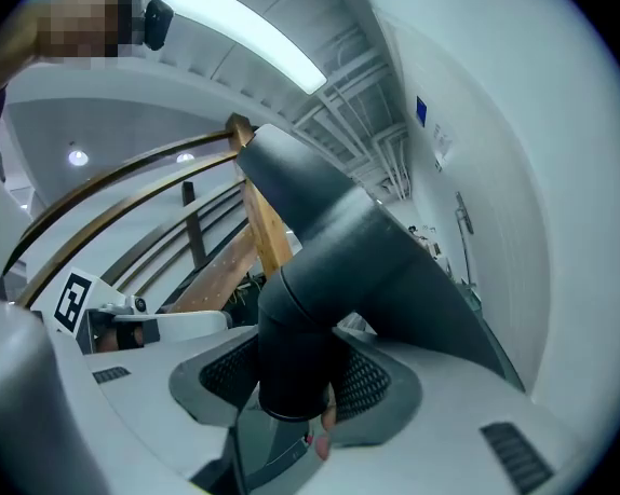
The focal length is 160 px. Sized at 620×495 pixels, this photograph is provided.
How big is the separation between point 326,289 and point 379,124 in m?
2.72

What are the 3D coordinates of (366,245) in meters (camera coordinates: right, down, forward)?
(0.022, -0.001, 0.063)

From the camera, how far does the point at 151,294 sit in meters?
1.29

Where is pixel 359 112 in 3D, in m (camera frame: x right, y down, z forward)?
(0.596, -1.564, 1.544)

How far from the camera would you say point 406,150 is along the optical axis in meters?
2.42

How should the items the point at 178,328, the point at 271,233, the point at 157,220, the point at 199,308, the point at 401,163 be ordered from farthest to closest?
the point at 401,163 > the point at 157,220 > the point at 271,233 > the point at 199,308 > the point at 178,328

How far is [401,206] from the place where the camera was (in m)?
4.81

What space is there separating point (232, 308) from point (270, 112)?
6.071 feet

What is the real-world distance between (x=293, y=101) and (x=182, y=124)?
1202 millimetres

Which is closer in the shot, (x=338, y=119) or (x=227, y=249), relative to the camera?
(x=227, y=249)

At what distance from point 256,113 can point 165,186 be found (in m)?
1.06

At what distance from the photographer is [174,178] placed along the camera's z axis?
603 millimetres

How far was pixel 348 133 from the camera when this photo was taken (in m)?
1.87

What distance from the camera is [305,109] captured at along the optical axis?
1.46 metres

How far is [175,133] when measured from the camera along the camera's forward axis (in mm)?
1221

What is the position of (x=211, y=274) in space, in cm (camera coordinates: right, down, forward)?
(-50.4, 14.0, 74.2)

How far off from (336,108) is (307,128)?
2.057ft

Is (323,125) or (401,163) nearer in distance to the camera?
(323,125)

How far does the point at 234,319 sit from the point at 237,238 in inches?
27.41

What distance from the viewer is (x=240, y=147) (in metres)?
0.98

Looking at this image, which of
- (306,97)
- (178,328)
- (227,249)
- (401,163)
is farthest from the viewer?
(401,163)

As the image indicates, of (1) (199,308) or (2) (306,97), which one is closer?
(1) (199,308)

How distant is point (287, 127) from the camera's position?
1.46 meters
